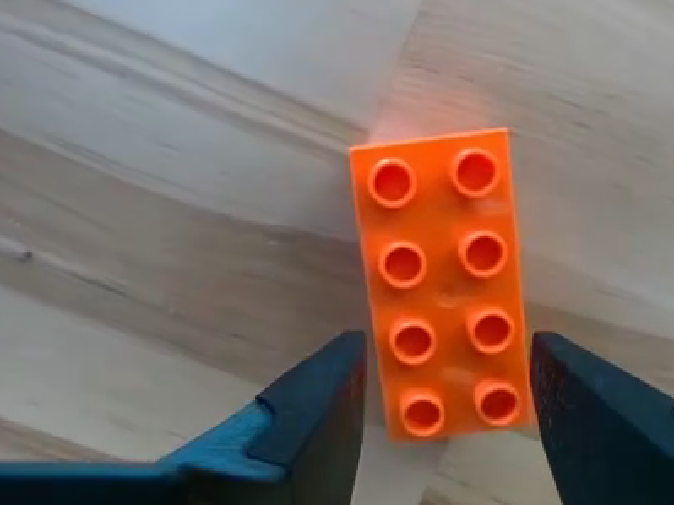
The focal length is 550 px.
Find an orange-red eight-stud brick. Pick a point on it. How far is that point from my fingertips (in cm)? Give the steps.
Where the fingertips would meet: at (458, 359), depth ~ 11.0 cm
Orange-red eight-stud brick: at (438, 259), depth ~ 10.7 cm
Forward = object depth - fingertip depth = 10.7 - 11.0 = -0.3 cm
Right of the fingertips ~ -0.4 cm
Down from the fingertips ~ -2.0 cm
Straight-line distance = sqrt(forward**2 + right**2 + down**2) = sqrt((-0.3)**2 + (-0.4)**2 + (-2.0)**2) = 2.1 cm
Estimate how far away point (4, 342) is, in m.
0.123
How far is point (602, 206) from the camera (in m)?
0.124
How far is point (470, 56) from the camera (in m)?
0.116
